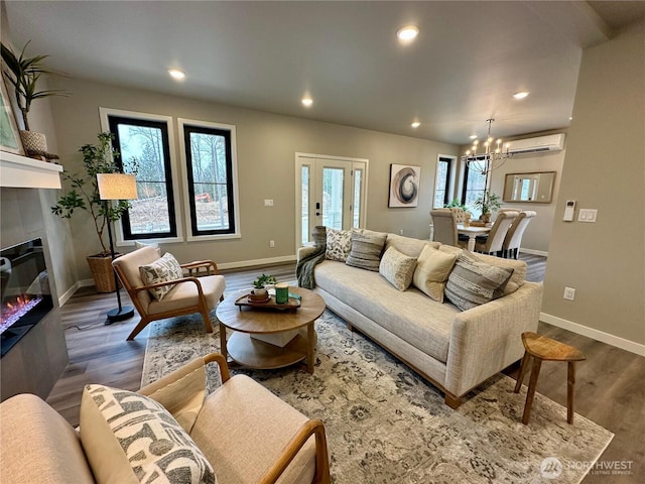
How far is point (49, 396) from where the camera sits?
1.76m

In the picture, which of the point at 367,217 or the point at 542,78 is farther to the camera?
the point at 367,217

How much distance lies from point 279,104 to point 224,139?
1.07 metres

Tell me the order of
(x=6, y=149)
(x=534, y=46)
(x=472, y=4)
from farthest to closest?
(x=534, y=46), (x=472, y=4), (x=6, y=149)

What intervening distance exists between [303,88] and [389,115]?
6.13 ft

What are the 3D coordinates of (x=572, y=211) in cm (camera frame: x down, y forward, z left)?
(-30, 259, -244)

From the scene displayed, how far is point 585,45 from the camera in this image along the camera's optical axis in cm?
237

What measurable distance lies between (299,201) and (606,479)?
4.65 metres

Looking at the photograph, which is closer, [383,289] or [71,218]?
[383,289]

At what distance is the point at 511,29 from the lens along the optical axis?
222 centimetres

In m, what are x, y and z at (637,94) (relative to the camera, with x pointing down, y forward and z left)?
(-1.20, 2.17, -2.57)

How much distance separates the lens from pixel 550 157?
559 cm

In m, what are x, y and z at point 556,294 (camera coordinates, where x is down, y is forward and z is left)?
(0.55, 2.78, -2.45)

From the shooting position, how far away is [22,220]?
1705 mm

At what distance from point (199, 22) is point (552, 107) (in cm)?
497

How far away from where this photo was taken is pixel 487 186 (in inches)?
264

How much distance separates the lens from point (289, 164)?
16.0ft

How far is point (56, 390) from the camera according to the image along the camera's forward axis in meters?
1.82

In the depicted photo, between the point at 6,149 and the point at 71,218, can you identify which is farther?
the point at 71,218

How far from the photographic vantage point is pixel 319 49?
8.41ft

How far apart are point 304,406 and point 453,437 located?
2.86 feet

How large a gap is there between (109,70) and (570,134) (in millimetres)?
4929

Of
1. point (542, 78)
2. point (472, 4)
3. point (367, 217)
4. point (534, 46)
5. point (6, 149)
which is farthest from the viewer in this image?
point (367, 217)
